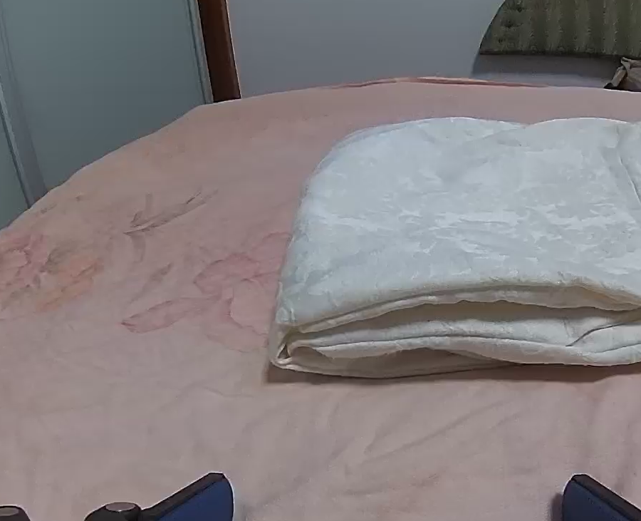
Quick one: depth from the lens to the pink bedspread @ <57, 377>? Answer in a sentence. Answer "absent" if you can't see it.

The z-distance from the camera to the pink bedspread @ <57, 377> is 20.1 cm.

